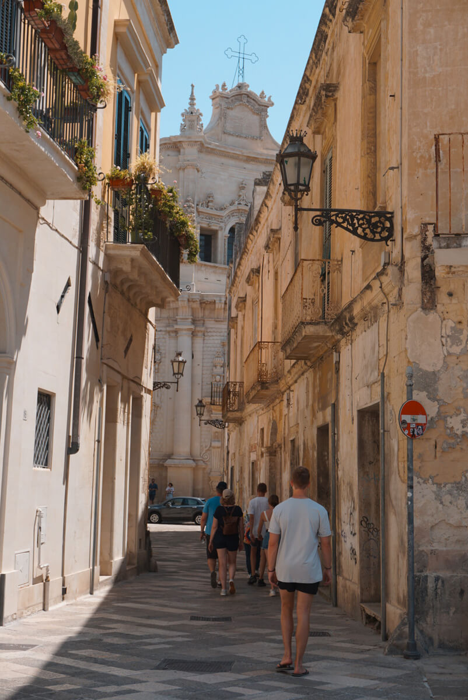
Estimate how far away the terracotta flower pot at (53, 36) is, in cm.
890.6
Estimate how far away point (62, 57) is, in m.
9.422
